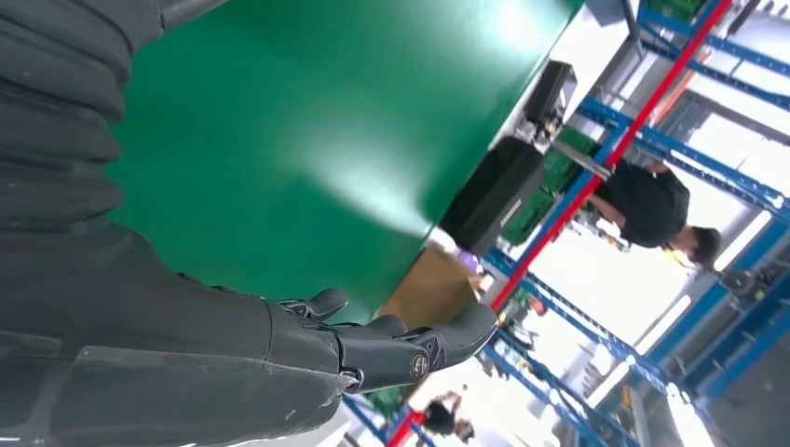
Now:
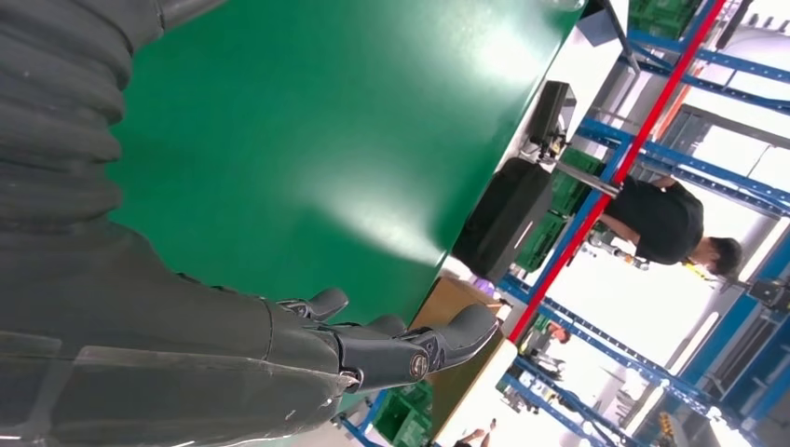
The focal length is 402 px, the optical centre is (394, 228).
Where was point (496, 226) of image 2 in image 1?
[484, 203]
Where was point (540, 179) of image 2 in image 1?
[533, 160]
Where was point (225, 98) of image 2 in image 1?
[221, 62]
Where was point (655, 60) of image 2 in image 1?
[663, 42]
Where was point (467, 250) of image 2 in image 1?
[453, 222]
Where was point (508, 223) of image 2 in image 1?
[496, 201]
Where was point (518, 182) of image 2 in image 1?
[510, 162]
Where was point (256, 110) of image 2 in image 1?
[252, 76]
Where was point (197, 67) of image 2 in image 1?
[193, 30]
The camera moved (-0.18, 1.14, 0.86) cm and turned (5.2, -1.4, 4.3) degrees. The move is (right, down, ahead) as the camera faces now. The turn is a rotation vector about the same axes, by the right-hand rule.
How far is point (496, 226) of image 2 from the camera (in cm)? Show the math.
Match in image 1: (484, 203)
Lens distortion: small
Corrected for the turn = (484, 203) rotated by (-5.2, 1.4, -4.3) degrees = (493, 232)
Disparity in y = 232 − 226 = 6 px, too small to triangulate
Depth ≈ 81.8 cm
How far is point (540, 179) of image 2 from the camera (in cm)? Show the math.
Match in image 1: (533, 160)
Lens distortion: small
Corrected for the turn = (533, 160) rotated by (-5.2, 1.4, -4.3) degrees = (538, 186)
Disparity in y = 186 − 179 = 7 px, too small to triangulate
Depth ≈ 82.9 cm
